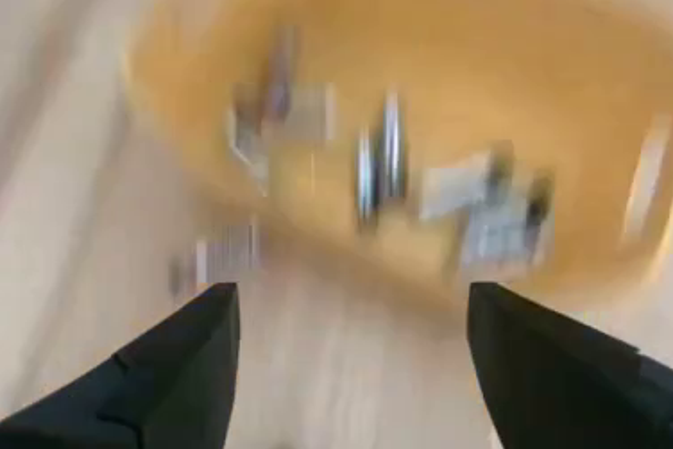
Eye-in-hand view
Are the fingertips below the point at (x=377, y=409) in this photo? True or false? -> false
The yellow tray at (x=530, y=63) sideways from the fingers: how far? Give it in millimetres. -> right 101
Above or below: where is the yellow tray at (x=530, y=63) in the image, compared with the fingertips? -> above
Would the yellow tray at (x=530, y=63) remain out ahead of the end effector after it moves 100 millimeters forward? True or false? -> true
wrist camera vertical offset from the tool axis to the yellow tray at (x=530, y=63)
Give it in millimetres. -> up 22
